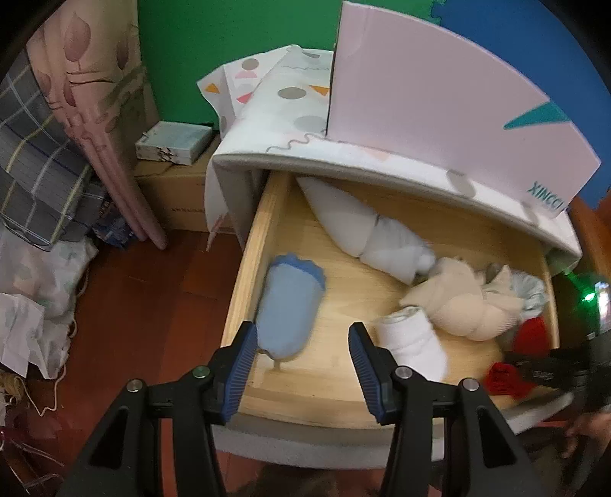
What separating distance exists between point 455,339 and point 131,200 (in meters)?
0.644

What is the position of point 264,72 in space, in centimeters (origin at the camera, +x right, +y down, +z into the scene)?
(-6.6, -34.0, 31.4)

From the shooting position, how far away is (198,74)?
38.8 cm

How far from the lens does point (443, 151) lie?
151mm

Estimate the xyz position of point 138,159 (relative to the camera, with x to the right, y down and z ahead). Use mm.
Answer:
(-440, -279, 475)

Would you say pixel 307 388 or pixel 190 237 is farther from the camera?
pixel 190 237

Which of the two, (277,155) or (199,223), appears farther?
(199,223)

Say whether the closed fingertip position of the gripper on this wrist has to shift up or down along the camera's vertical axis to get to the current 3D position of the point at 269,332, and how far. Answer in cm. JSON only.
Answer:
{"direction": "down", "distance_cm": 2.4}

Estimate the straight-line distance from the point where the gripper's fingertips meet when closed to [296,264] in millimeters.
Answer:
104

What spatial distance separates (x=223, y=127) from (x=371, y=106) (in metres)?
0.330

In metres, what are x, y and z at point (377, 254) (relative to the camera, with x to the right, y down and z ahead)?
(0.082, -0.009, 0.247)

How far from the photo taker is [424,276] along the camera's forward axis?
236 millimetres

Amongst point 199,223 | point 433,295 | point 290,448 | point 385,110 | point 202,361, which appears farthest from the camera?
point 199,223

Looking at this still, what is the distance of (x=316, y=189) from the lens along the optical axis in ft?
0.876

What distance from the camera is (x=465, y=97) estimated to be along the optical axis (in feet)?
0.333

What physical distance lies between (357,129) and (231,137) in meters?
0.102

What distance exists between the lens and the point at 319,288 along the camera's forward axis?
22.9 centimetres

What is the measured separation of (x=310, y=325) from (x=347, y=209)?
0.132 metres

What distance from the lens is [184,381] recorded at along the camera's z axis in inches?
2.69

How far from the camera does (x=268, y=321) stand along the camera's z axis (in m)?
0.196

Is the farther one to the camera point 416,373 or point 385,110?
point 385,110

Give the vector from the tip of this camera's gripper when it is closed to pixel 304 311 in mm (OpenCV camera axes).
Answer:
(2, 8, 75)

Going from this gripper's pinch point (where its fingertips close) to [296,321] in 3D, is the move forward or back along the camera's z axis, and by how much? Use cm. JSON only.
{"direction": "forward", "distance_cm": 6.8}

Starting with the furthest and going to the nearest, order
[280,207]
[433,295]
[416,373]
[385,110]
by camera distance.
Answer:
[280,207] → [433,295] → [385,110] → [416,373]

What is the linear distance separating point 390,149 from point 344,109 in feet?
0.167

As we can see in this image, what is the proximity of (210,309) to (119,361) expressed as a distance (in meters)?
0.339
